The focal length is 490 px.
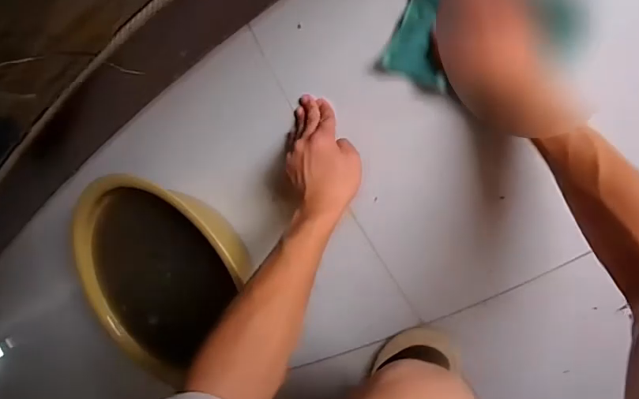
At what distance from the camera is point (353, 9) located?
532 mm

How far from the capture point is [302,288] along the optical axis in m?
0.457

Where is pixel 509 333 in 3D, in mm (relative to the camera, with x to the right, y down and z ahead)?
(238, 186, 590)

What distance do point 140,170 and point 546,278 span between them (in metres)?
0.595

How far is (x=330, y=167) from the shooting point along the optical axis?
1.651 ft

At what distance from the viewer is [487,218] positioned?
1.793 feet

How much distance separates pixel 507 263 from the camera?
1.826 feet

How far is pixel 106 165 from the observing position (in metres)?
0.757

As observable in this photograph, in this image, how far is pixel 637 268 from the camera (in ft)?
1.030

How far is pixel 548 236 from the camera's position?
1.756ft

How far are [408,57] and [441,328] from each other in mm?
356

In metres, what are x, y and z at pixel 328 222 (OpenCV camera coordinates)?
(0.008, 0.023, 0.490)

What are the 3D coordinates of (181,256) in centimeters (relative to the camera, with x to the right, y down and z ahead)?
(-20.0, 8.7, 67.6)

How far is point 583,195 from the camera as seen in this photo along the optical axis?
36.9 cm
